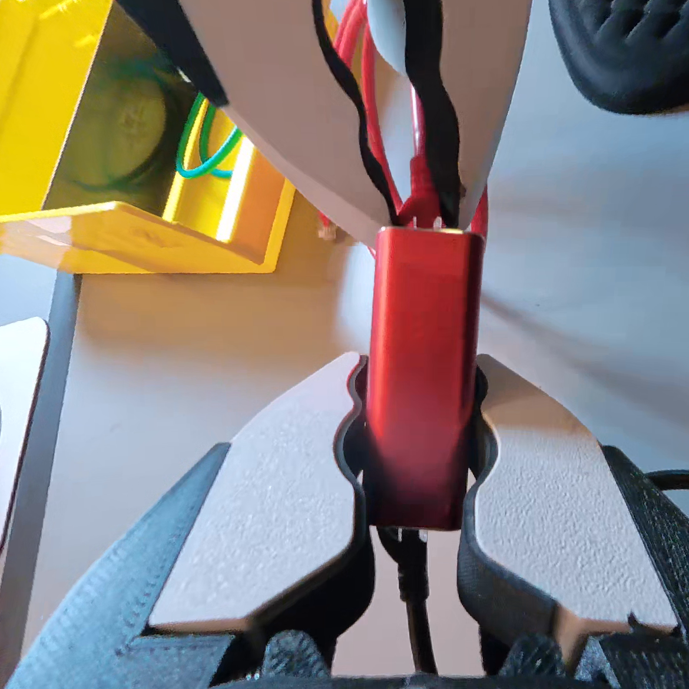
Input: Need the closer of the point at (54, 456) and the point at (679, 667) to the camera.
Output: point at (679, 667)
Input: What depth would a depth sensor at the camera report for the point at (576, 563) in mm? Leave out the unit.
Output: 63
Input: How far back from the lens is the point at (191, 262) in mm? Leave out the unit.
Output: 341
